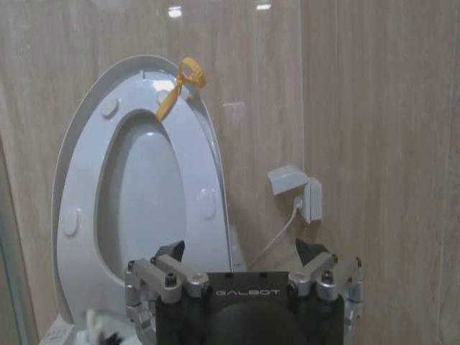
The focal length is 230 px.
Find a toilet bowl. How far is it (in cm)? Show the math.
Position in the image: (138, 187)
Opposite edges: (52, 202), (222, 174)
Span in pixels = sqrt((222 - 52)^2 + (202 - 174)^2) = 172 px
Real span: about 38.9 cm
Depth = focal length * real span / span in pixels = 230 * 38.9 / 172 = 52.0 cm
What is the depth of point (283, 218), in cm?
82.2
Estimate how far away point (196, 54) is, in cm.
78.3
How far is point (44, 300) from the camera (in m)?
0.80
